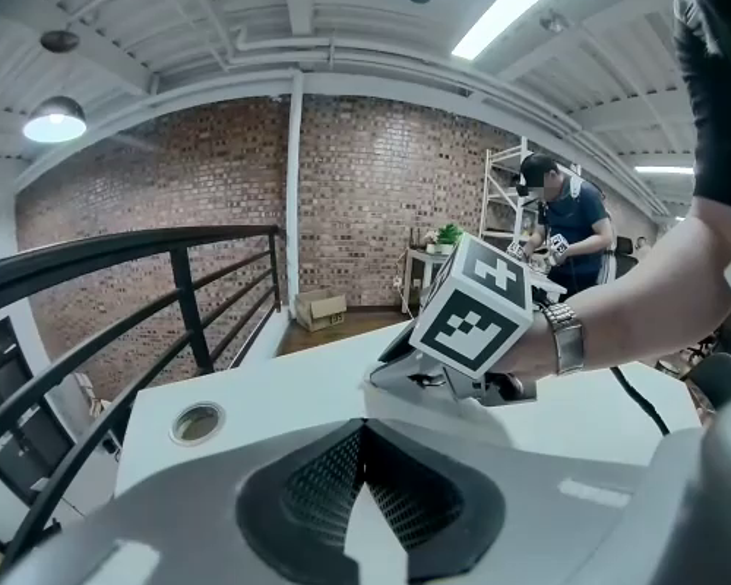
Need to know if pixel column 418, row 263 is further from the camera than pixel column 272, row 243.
yes
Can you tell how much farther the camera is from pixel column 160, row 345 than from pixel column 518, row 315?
2.18 metres
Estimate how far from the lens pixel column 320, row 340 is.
1.93 metres
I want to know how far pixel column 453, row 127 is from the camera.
2.15 metres
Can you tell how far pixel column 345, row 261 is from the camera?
2.41 metres
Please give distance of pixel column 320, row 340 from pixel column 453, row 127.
2.72 metres
